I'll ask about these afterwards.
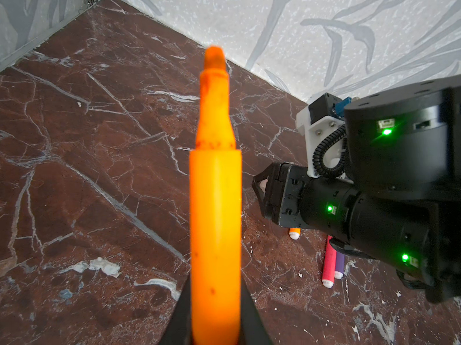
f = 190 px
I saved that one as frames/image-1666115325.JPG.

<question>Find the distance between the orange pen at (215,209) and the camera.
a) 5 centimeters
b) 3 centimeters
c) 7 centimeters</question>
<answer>a</answer>
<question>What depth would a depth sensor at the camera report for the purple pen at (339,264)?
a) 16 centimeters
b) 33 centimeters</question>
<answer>b</answer>
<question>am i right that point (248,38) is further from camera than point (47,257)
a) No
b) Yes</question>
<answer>b</answer>
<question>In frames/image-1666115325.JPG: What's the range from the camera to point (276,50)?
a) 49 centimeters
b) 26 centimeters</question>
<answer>a</answer>
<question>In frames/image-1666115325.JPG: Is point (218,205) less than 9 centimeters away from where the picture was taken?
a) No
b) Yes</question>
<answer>b</answer>
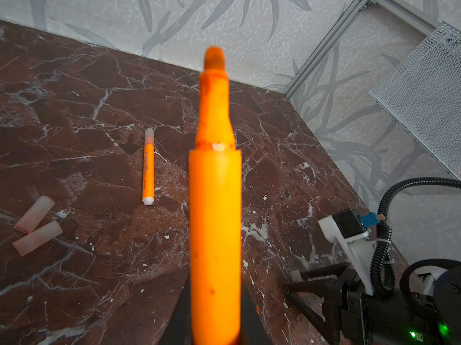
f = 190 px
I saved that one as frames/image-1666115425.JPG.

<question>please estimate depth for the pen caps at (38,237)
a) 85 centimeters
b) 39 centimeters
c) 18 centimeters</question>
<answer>c</answer>
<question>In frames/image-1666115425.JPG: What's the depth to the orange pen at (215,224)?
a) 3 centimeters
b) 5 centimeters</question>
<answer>b</answer>
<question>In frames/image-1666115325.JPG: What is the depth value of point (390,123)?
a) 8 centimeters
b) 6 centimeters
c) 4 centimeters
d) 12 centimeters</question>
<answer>d</answer>
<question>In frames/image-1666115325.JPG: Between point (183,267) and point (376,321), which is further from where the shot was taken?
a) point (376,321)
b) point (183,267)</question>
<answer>a</answer>
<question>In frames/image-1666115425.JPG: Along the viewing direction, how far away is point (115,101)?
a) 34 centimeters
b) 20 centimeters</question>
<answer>a</answer>
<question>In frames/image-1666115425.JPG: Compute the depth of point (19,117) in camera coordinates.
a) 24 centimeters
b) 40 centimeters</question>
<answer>a</answer>
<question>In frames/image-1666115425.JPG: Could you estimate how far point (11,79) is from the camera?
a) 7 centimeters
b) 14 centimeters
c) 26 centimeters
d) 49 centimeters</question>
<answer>c</answer>
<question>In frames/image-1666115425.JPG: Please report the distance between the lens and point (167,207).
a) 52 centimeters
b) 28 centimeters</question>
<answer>b</answer>
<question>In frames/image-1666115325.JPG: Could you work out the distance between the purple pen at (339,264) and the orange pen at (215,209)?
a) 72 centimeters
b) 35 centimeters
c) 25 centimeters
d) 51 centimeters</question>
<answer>b</answer>
